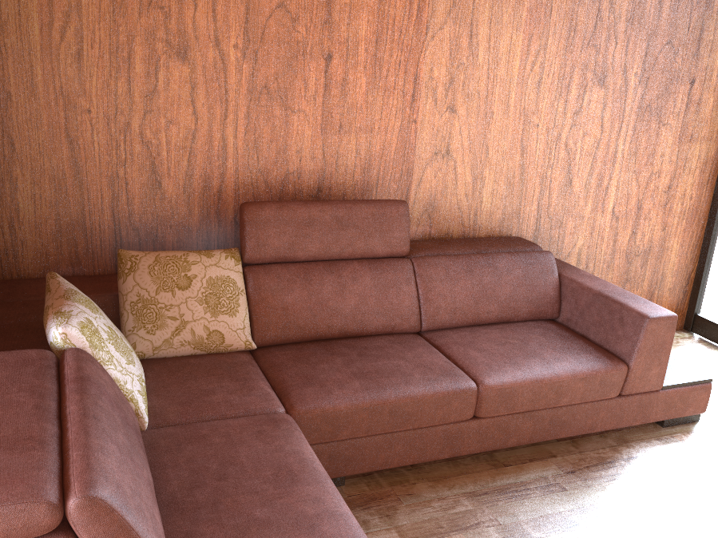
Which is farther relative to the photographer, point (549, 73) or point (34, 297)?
point (549, 73)

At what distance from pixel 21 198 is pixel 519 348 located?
68.8 inches

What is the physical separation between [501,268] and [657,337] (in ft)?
1.99

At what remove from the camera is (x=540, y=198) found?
10.2ft

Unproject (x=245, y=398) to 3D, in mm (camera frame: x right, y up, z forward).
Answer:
(-322, -368, 2009)

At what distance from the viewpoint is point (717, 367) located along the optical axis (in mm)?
3272

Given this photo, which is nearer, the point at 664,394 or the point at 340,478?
the point at 340,478

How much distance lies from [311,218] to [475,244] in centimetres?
75

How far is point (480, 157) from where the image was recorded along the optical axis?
292 centimetres

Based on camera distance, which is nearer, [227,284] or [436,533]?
[436,533]

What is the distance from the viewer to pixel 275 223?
241 cm

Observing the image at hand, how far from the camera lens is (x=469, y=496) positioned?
7.13 feet

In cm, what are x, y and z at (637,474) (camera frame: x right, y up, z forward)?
(93, -68, 236)

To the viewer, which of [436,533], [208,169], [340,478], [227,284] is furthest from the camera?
[208,169]

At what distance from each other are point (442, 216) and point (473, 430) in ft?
3.21

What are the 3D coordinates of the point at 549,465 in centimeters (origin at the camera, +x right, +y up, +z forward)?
(64, -66, 237)

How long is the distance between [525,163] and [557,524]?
1.52 metres

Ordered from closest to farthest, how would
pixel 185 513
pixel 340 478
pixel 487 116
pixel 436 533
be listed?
pixel 185 513 → pixel 436 533 → pixel 340 478 → pixel 487 116

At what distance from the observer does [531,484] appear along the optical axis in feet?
7.43

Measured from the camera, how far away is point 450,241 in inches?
113

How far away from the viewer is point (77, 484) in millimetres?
1193

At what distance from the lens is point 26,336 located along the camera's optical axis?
1.91 m

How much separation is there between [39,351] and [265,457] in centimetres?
59
